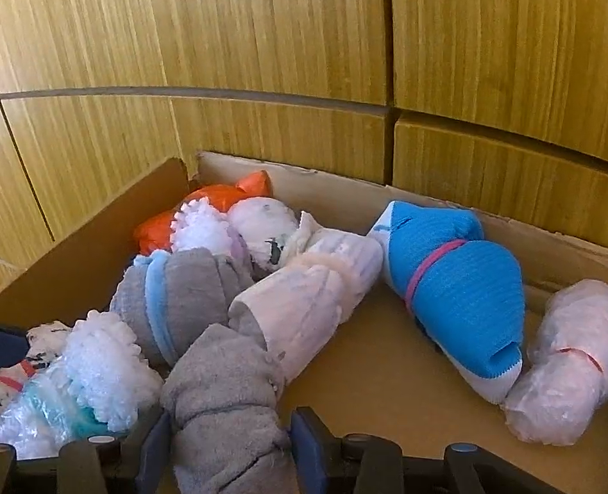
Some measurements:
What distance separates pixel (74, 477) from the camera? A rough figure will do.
7 cm.
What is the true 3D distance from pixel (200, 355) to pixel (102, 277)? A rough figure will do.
12 cm.
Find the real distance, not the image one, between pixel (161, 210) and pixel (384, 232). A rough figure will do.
12 cm.
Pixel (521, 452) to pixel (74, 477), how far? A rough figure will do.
16 cm.
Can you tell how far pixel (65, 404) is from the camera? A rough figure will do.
14 cm.
